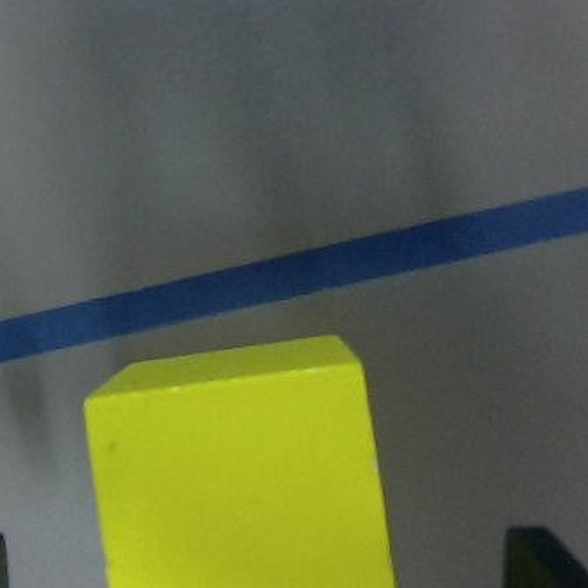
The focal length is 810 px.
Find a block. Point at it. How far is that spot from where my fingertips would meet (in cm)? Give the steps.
Where the fingertips would meet: pixel (250, 549), depth: about 16.0 cm
Block: pixel (236, 457), depth: about 14.1 cm
Ahead = object depth - fingertip depth = 14.1 - 16.0 = -1.9 cm
Right of the fingertips: about -0.4 cm
Down from the fingertips: about -2.3 cm
Total distance = sqrt(ahead^2 + right^2 + down^2) = sqrt((-1.9)^2 + (-0.4)^2 + (-2.3)^2) = 3.0 cm
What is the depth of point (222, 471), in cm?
14.1
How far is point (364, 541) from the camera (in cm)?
13.9
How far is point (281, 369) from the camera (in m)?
0.14
